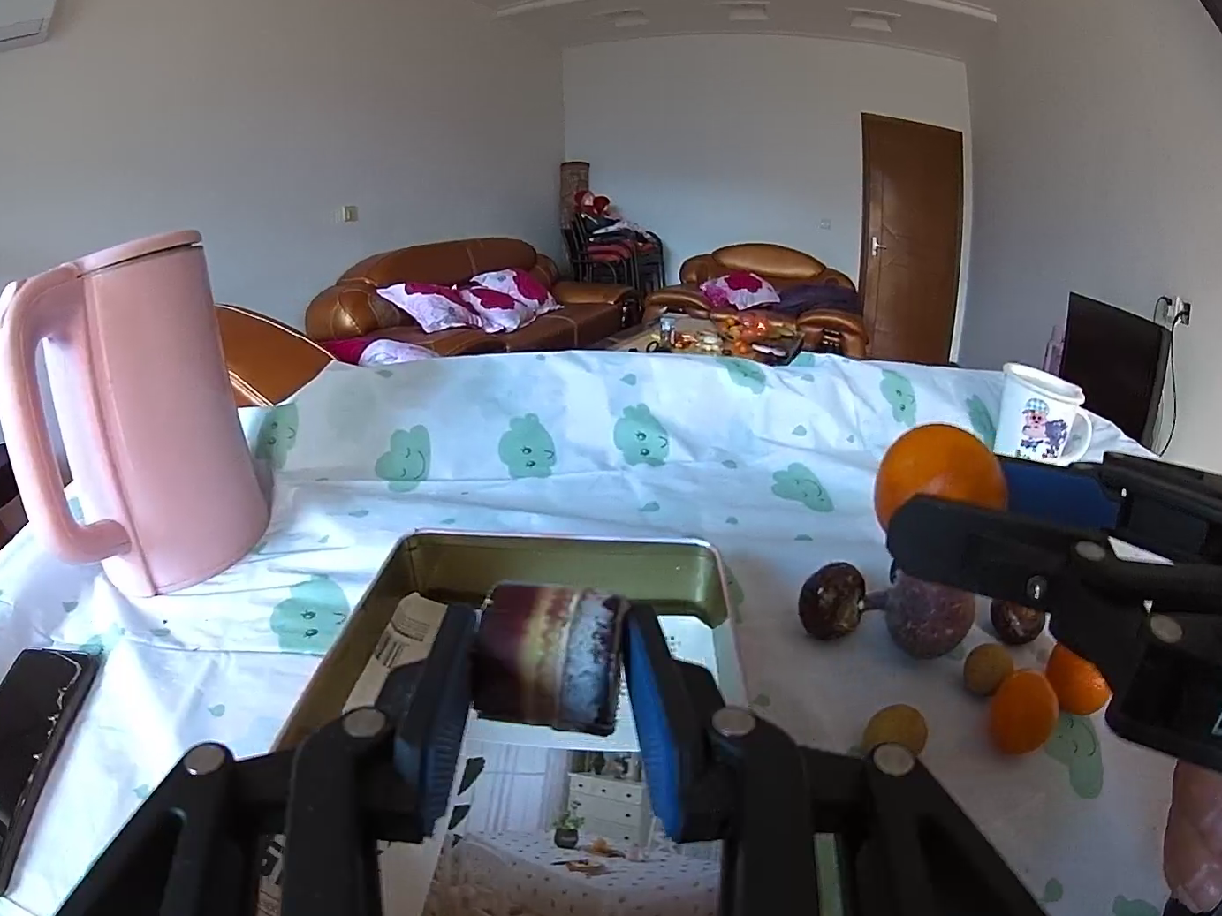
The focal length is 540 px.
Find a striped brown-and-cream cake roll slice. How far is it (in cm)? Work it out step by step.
Pixel: (547, 662)
Edges: (477, 646), (620, 666)
Apparent span = sqrt((620 - 477)**2 + (666 - 646)**2) = 144 px
True span ~ 3.0 cm
Depth = focal length * true span / apparent span = 540 * 3.0 / 144 = 11.2 cm
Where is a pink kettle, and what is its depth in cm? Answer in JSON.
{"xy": [125, 320], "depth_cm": 22.1}
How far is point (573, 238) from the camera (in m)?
4.064
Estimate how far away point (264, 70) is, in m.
1.785
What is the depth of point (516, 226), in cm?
387.0
